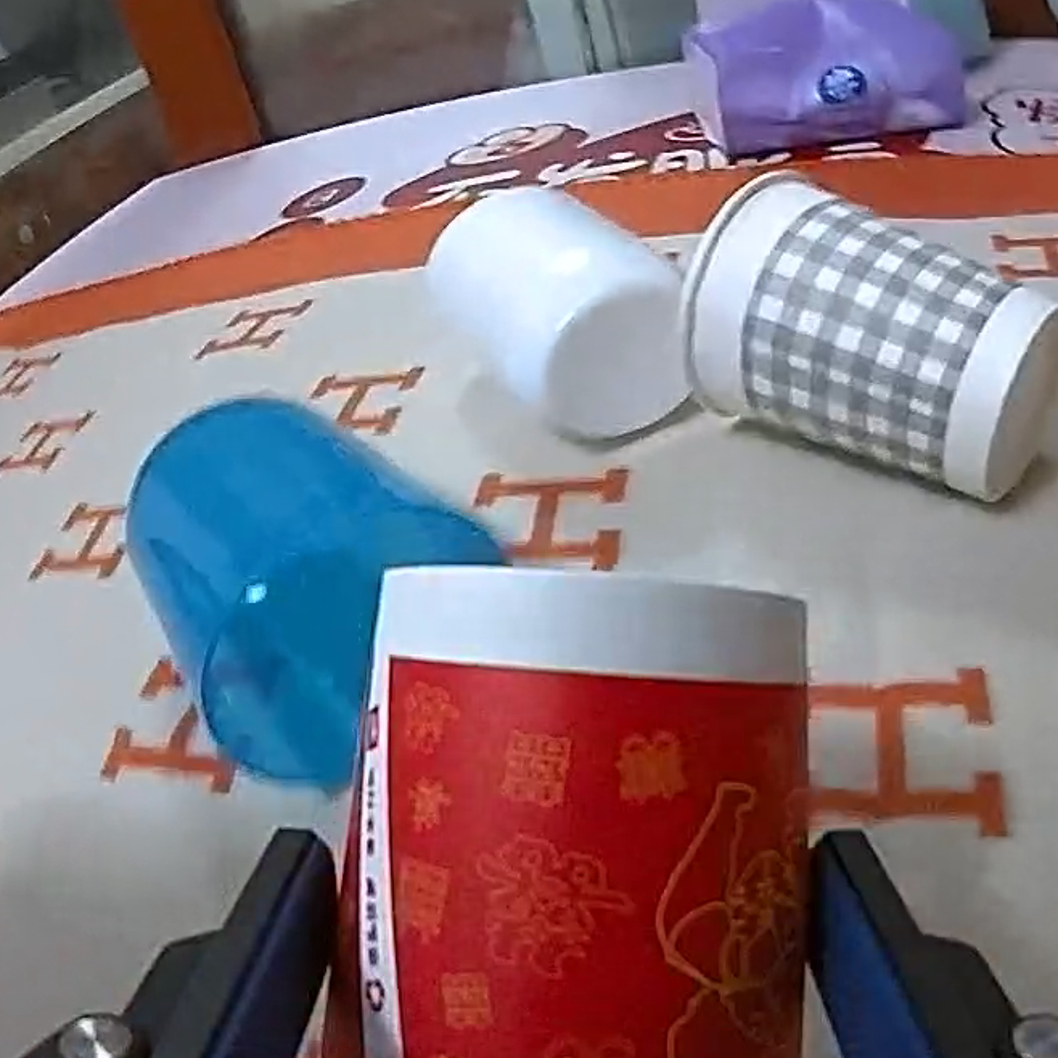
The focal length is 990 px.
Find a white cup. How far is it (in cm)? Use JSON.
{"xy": [568, 299], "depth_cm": 25.7}
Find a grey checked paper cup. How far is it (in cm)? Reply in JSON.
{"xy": [827, 322], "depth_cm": 21.8}
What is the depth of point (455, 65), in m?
0.722
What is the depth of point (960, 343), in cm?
20.2
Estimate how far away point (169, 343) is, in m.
0.444
